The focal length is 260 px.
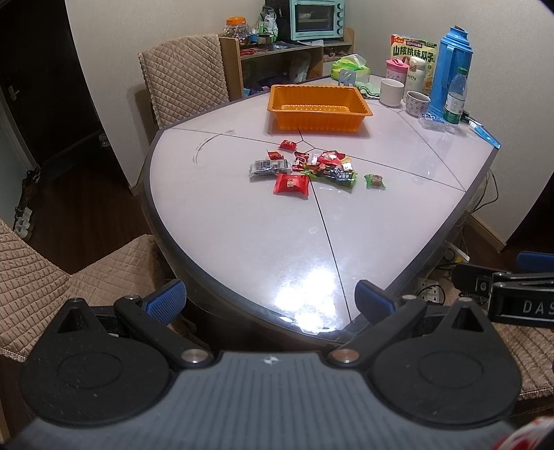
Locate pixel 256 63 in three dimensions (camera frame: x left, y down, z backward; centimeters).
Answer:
(9.4, -107.6, -155.8)

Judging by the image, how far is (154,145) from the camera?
67.8cm

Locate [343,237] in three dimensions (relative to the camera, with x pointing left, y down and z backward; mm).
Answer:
(-127, 32, -434)

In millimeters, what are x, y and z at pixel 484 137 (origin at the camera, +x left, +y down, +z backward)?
(-777, -294, -664)

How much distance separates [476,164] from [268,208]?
24.72 inches

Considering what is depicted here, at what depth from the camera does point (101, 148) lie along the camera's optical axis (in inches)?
84.70

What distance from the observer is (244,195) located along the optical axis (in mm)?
515

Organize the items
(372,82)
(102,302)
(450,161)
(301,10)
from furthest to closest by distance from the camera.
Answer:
(301,10)
(372,82)
(102,302)
(450,161)

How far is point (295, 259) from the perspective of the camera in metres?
0.411

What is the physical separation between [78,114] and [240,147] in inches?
99.88

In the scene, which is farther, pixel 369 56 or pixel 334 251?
pixel 369 56

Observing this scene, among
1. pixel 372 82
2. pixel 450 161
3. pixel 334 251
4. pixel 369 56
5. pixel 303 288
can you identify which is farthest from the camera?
pixel 369 56

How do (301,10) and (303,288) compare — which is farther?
(301,10)

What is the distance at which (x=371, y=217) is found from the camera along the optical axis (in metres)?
0.460

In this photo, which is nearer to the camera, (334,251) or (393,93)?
(334,251)

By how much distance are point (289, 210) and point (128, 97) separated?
1361mm

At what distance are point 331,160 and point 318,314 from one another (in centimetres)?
32.1

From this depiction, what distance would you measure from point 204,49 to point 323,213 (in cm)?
119.0

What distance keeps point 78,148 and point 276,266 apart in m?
2.924

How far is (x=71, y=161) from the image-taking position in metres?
2.058

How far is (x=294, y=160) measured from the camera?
58.4 cm

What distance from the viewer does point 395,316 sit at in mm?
78

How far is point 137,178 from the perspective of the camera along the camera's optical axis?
1628 mm
